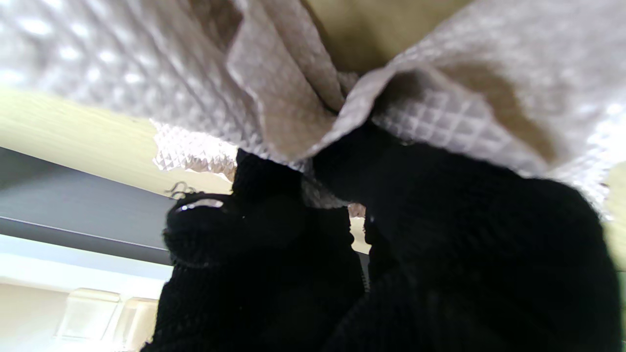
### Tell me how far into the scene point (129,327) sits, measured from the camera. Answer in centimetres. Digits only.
41.9

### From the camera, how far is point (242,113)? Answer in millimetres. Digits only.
71

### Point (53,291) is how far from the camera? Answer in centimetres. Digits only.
39.3

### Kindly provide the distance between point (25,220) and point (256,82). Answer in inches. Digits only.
23.2

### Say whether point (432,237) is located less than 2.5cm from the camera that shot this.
no

